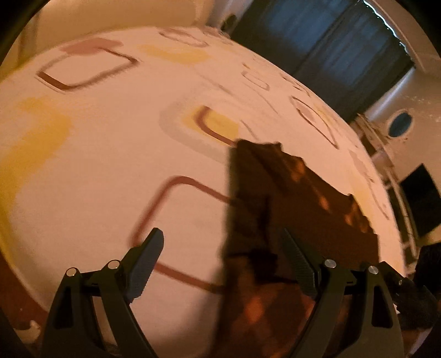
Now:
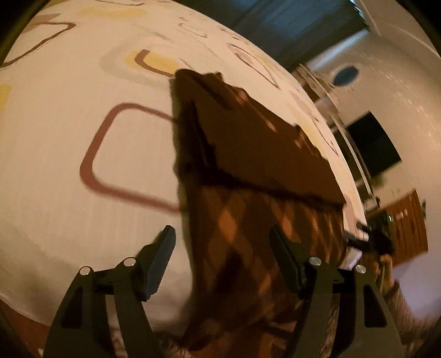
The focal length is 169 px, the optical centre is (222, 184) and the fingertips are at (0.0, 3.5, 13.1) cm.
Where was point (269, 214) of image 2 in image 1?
[298, 305]
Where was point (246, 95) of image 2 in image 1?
[304, 166]
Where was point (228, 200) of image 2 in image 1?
[262, 288]
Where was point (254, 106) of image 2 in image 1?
[310, 180]
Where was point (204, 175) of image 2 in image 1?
[247, 262]
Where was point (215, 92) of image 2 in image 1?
[275, 170]
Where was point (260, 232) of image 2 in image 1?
[284, 319]
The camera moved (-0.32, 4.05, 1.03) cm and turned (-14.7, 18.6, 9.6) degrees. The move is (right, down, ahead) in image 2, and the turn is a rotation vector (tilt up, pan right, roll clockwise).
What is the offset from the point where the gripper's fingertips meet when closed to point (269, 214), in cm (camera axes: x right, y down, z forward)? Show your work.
Match in image 1: (298, 305)
Lens distortion: too large to triangulate
Depth by eye: about 16.5 cm
Right of the camera: about 4.8 cm
Down from the camera: about 3.1 cm
From the fingertips = (right, down, depth) - fingertips = (4.8, 3.1, 16.5) - (0.0, 3.5, 13.1) = (4.8, -0.4, 3.4) cm
Between the fingers? no
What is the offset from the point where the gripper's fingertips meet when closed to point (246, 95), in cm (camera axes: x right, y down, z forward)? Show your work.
Match in image 1: (304, 166)
Lens distortion: too large to triangulate
Depth by eye: about 27.2 cm
Right of the camera: about 4.5 cm
Down from the camera: about -16.0 cm
From the fingertips = (right, down, depth) - fingertips = (4.5, -16.0, 27.2) - (0.0, 3.5, 13.1) = (4.5, -19.5, 14.1) cm
Between the fingers? no
